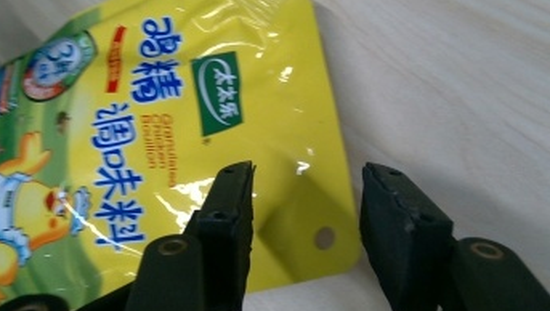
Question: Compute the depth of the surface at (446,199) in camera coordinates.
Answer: ~11.5 cm.

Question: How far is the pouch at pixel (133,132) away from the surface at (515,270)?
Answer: ~13.2 cm.

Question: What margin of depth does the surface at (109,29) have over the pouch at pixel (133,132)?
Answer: ~2.4 cm.

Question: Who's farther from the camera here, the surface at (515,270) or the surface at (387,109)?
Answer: The surface at (387,109).

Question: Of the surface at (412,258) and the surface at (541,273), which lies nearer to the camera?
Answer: The surface at (412,258).

